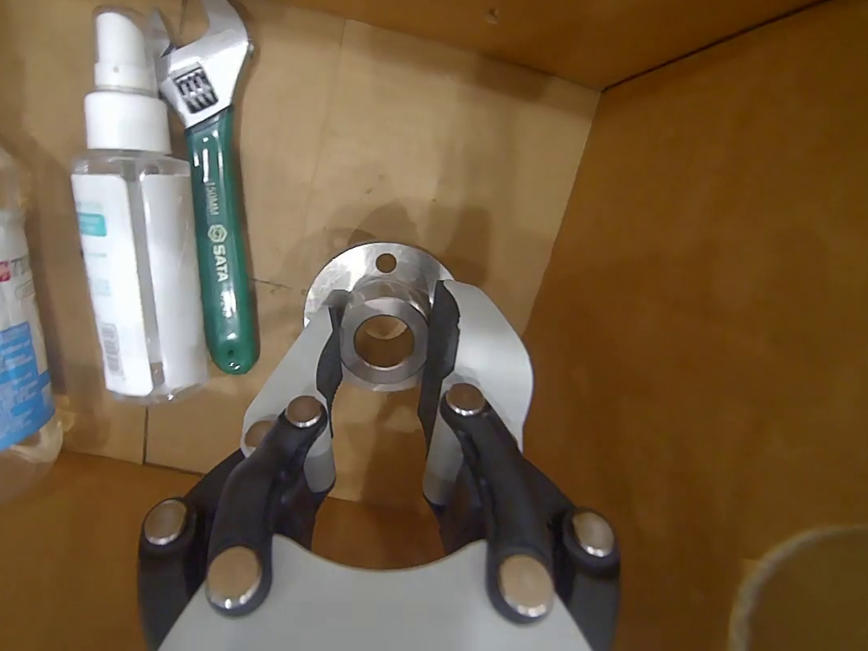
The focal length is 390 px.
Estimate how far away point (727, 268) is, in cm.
8.6
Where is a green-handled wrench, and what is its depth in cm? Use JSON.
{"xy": [197, 75], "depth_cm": 14.5}
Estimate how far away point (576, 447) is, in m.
0.13
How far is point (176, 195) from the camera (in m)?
0.14
